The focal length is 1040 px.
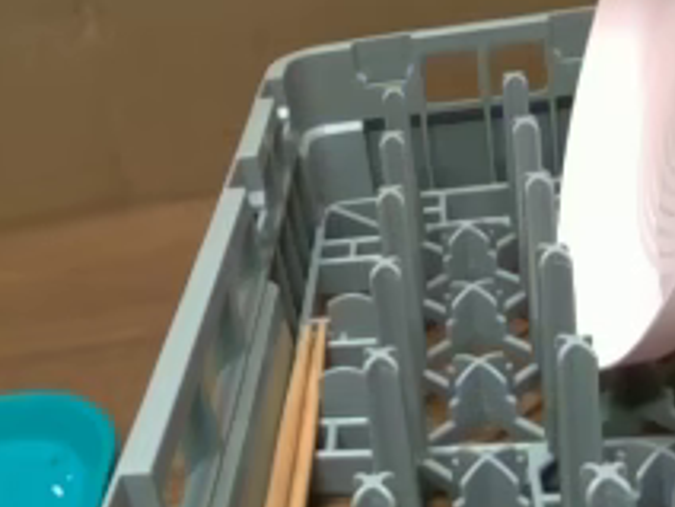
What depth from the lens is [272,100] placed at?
460 millimetres

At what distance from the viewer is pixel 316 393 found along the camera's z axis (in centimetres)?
39.9

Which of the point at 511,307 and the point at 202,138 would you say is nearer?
the point at 511,307

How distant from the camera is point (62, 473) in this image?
1.333 ft

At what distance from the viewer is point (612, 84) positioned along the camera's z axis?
415mm

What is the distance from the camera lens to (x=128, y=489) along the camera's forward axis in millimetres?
245

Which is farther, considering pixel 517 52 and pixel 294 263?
pixel 517 52

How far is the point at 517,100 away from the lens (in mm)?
488

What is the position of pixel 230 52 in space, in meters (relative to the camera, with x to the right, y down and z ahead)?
(-0.062, -0.114, 0.583)

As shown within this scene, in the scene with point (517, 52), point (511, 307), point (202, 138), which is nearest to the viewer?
point (511, 307)

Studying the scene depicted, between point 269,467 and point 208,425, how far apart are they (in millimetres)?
71

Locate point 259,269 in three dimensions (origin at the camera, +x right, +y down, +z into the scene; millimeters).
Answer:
(-31, 6, 390)

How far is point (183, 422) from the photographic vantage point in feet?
0.890

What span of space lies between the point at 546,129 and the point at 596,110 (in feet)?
0.303

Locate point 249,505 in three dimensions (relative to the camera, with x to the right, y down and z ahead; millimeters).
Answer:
(-28, 79, 325)

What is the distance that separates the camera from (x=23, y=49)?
22.83 inches

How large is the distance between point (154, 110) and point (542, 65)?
0.225 meters

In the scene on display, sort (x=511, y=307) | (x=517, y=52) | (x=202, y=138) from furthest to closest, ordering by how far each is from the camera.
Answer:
(x=202, y=138) → (x=517, y=52) → (x=511, y=307)

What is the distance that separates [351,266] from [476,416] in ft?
0.399

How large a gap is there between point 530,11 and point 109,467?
1.116 ft

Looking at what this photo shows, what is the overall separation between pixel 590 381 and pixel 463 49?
0.250m

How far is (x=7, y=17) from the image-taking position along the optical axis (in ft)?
1.871
